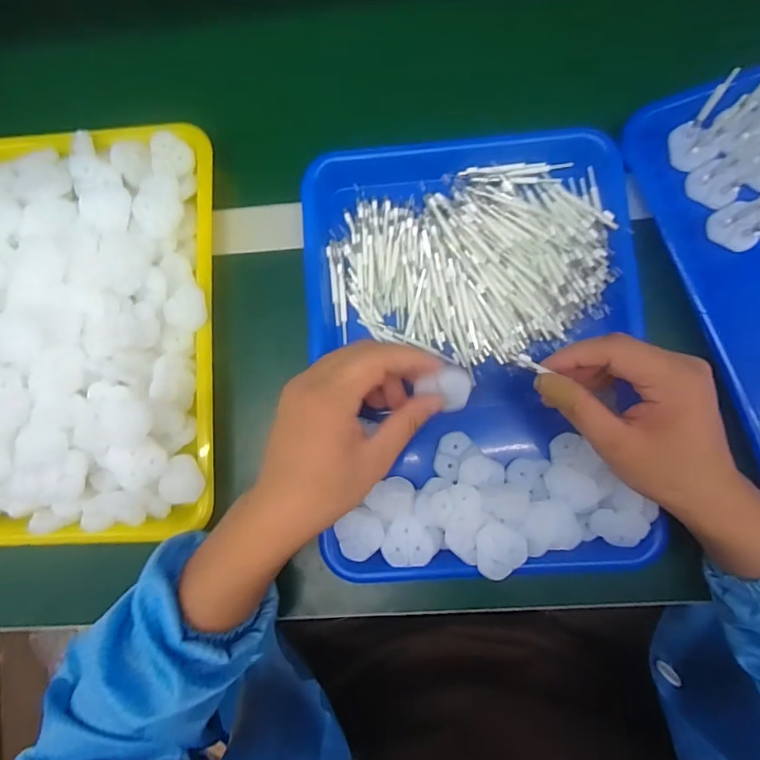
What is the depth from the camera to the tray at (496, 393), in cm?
37.9
